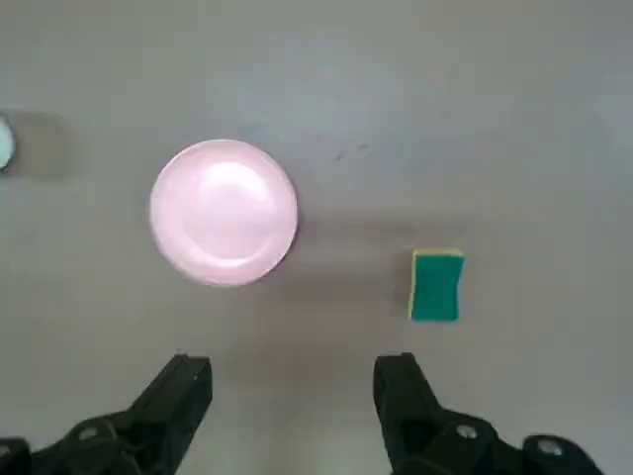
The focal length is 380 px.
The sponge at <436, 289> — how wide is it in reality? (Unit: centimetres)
I'd estimate 6.9cm.
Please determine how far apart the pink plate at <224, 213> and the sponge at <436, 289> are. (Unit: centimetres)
approx 31.9cm
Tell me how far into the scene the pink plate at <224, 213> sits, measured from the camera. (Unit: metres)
The pink plate at <224, 213> sits about 0.538m away.
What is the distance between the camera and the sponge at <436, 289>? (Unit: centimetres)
Approximately 54.2cm.
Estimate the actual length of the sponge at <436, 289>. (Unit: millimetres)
Somewhere around 103mm.
